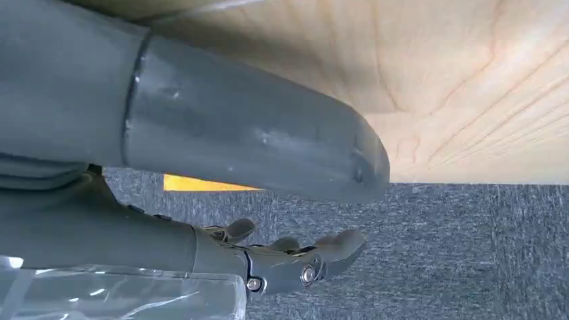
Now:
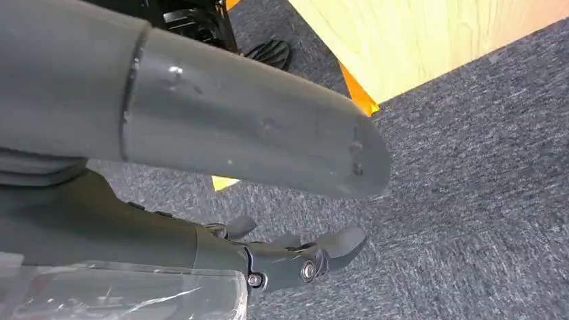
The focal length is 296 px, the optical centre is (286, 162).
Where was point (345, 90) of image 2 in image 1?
hidden
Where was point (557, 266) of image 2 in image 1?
out of view
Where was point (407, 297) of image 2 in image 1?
out of view
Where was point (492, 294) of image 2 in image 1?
out of view
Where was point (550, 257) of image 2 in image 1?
out of view
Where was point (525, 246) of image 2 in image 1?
out of view
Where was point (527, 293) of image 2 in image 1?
out of view
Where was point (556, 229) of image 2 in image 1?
out of view
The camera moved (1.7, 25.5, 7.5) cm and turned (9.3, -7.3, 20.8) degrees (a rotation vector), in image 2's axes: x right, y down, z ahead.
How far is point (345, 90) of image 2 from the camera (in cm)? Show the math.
Match in image 1: hidden, so can't triangulate
Estimated depth: about 71.4 cm
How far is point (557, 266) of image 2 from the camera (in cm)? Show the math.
Match in image 1: out of view, so can't triangulate
Estimated depth: about 49.9 cm
